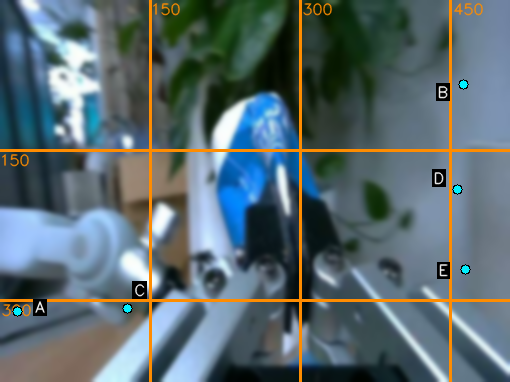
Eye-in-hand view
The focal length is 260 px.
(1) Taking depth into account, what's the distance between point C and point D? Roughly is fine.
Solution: 90 cm
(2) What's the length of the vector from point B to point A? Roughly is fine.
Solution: 174 cm
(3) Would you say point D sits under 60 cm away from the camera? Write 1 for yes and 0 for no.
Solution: 0
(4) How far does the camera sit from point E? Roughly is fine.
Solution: 77 cm
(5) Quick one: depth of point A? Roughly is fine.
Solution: 107 cm
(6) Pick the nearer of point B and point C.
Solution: Point C
